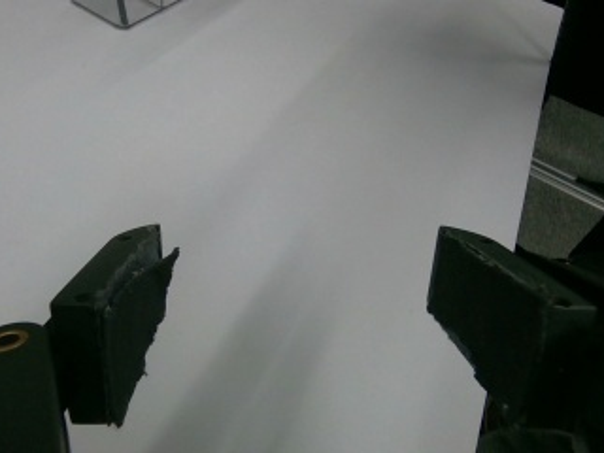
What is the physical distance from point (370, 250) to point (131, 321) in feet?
0.57

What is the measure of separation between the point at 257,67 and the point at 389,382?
0.760 ft

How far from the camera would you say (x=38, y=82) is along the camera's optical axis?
24.6 cm

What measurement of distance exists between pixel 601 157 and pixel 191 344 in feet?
5.94

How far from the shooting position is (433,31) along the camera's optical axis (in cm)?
39.0

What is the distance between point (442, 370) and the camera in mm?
203

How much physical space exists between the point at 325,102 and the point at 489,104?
0.14 metres

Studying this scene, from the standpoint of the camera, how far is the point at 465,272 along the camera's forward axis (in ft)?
0.30

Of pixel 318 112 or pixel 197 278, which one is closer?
pixel 197 278

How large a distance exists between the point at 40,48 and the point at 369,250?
0.26m

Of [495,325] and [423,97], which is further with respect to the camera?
[423,97]

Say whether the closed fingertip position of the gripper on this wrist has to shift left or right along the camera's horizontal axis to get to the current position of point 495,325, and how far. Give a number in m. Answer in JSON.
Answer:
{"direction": "right", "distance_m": 0.039}

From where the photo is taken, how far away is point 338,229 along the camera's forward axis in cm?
23.6

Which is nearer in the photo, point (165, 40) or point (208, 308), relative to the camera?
point (208, 308)

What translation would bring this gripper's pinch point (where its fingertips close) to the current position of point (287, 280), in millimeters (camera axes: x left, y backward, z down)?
(6, -96, 20)

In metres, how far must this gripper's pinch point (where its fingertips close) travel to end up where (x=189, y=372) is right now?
0.09

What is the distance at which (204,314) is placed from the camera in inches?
7.44

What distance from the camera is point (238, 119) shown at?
267mm

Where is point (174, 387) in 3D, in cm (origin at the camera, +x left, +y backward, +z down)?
(5.4, -16.8, 6.8)

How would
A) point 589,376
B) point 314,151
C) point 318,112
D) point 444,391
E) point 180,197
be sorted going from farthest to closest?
point 318,112
point 314,151
point 180,197
point 444,391
point 589,376

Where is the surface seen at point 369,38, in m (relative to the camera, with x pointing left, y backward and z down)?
(-0.057, -0.358, -0.161)

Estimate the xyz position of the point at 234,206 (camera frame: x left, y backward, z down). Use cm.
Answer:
(3.8, -22.8, -1.1)

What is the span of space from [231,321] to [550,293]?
0.14 meters

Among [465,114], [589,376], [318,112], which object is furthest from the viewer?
[465,114]

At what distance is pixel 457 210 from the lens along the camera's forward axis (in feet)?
0.87

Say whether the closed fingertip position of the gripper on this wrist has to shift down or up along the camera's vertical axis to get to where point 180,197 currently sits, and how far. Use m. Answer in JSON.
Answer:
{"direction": "up", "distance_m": 0.024}

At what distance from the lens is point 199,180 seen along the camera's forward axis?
232 mm
